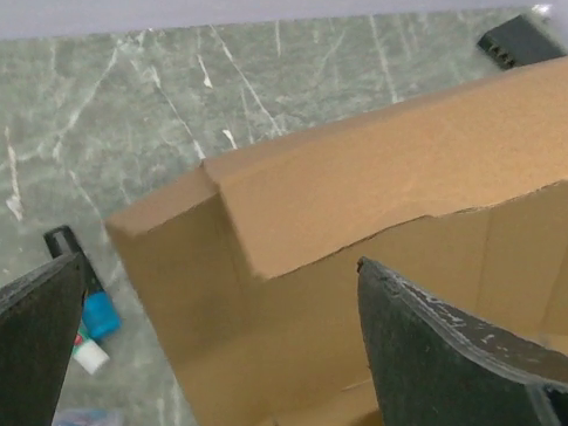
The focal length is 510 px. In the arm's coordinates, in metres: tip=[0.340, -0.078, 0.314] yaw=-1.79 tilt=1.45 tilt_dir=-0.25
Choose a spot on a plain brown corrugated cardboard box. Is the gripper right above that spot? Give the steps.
Plain brown corrugated cardboard box: pixel (535, 186)
Spot straight below the gripper: (143, 424)
Gap right in the picture ≈ 0.103 m
Gap up in the picture ≈ 0.031 m
Picture right, in the arm's axes = (cos(yaw), sin(yaw)) = (cos(-1.79), sin(-1.79)) = (-0.217, -0.976)
Picture up, in the arm's axes = (-sin(yaw), cos(yaw)) = (0.976, -0.217)
Move = gap right × picture right + gap up × picture up = 0.103 × (-0.217, -0.976) + 0.031 × (0.976, -0.217) = (0.008, -0.107) m
Target = tip + move = (0.340, -0.078) + (0.008, -0.107) = (0.348, -0.185) m
Length of the move = √(0.008² + (-0.107)²) = 0.107 m
Lined up (within 0.02 m)? 0.107 ≥ 0.02, so no
